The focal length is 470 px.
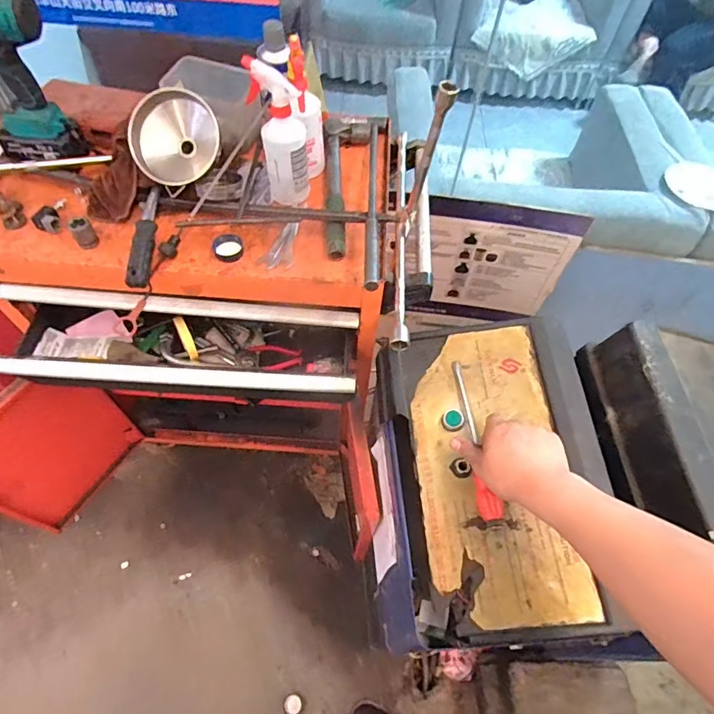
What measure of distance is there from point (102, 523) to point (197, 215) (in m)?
1.08

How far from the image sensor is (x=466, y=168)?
168.7cm

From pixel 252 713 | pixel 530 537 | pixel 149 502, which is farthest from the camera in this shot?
pixel 149 502

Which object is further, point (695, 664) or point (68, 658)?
point (68, 658)

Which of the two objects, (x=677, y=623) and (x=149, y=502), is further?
(x=149, y=502)

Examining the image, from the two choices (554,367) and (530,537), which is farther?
(554,367)

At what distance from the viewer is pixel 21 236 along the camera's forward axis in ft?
2.45

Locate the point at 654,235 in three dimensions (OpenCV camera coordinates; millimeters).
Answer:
(762, -312, 1212)

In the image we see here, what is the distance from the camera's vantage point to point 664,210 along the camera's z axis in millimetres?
1183

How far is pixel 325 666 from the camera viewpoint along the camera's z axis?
1244mm

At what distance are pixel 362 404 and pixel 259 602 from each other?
784mm

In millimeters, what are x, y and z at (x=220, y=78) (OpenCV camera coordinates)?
(-251, -510, 867)

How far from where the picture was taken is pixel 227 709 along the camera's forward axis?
1208mm

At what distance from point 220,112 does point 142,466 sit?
1077 mm

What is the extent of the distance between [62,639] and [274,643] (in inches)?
22.56

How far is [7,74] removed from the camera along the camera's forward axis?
27.48 inches

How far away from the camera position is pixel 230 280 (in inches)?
29.34

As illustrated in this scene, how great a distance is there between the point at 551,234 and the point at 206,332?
84.2 centimetres

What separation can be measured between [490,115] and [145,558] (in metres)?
2.60

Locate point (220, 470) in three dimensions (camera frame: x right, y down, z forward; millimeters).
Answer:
(-425, 352, 1469)

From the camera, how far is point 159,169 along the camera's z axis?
2.506 feet

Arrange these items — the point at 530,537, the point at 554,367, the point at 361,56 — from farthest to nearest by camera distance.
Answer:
the point at 361,56, the point at 554,367, the point at 530,537

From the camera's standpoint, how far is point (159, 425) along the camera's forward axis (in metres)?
1.39
